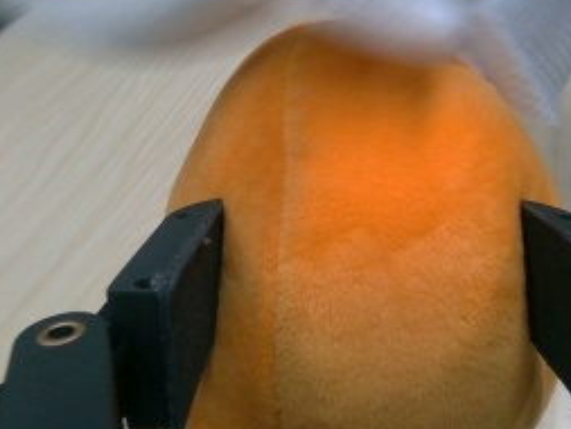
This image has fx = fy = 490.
<question>depth of the spot at pixel 425,145
I need it in mm. Say it as you would aloud.</question>
<answer>Eighty-seven millimetres</answer>
<question>So how far is the spot at pixel 312,287 from the spot at pixel 48,143? I need it in mm. Say it as you would aloud.</question>
<answer>Three hundred twenty-two millimetres</answer>
<question>Which has more distance from the camera: the spot at pixel 346,244 or the spot at pixel 48,143?</question>
<answer>The spot at pixel 48,143</answer>
<question>Looking at this photo, what's the depth of the spot at pixel 569,366? I need it in mm. Say it as you would aloud.</question>
<answer>Seventy-four millimetres</answer>
<question>depth of the spot at pixel 179,220
I need it in mm. Say it as you would aloud.</question>
<answer>Eighty-six millimetres</answer>
<question>Can you tell if the spot at pixel 375,387 is more than 41 millimetres away from the camera?</question>
<answer>Yep</answer>
<question>Distance of the spot at pixel 312,287 from camera < 60 millimetres?</question>
<answer>Nope</answer>
